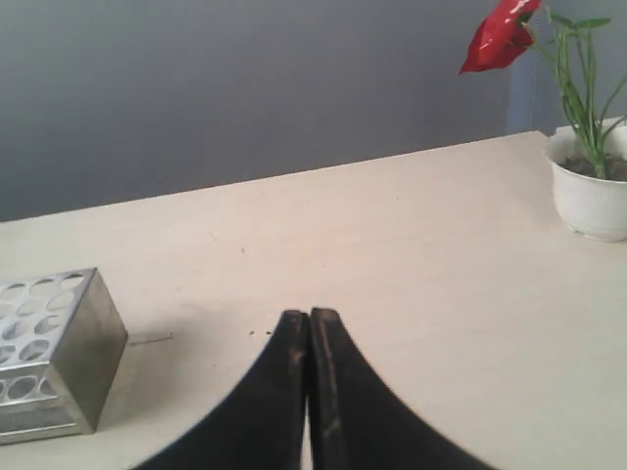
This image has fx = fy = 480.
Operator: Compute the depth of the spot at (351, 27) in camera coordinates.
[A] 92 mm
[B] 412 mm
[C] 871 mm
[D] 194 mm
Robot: [C]
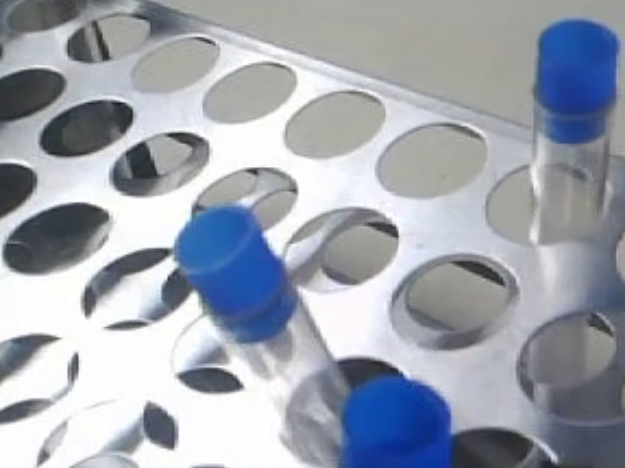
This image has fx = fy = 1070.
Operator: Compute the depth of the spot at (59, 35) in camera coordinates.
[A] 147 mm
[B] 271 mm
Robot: [B]
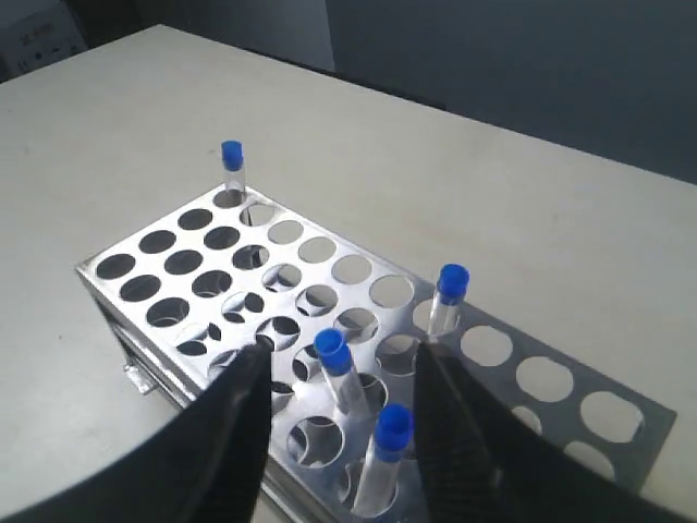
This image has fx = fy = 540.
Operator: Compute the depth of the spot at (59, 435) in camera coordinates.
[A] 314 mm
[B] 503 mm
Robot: [A]
